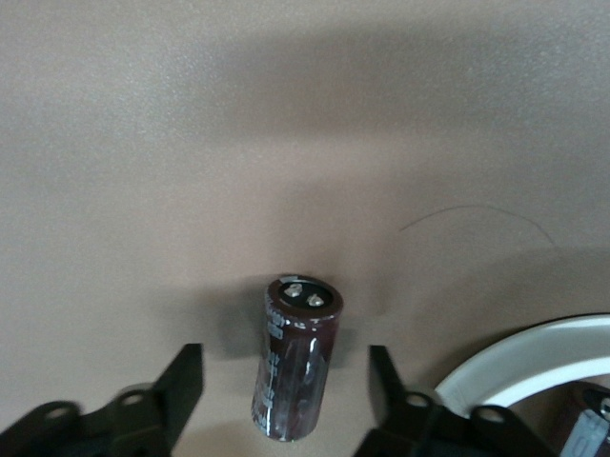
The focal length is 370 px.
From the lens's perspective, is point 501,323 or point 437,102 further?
point 501,323

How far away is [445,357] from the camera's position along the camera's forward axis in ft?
0.541

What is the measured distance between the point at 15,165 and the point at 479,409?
18.2 centimetres

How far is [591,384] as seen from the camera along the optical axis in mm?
166

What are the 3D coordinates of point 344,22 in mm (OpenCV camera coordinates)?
(12, -69, 120)

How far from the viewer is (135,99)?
0.130 m

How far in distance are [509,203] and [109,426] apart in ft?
0.500

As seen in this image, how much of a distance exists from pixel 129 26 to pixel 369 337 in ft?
0.491

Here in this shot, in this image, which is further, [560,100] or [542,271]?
[542,271]

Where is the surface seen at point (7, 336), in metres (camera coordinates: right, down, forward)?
(-0.139, 0.048, 0.169)

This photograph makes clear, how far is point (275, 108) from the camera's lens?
130 millimetres

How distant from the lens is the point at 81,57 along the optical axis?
126 millimetres

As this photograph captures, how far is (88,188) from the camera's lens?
5.61 inches

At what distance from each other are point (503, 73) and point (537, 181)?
1.62 inches

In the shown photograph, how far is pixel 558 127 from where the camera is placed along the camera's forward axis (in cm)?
12.8

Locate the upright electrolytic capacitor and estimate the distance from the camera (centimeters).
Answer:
[297, 357], 13.3 centimeters

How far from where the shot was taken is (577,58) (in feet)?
0.396
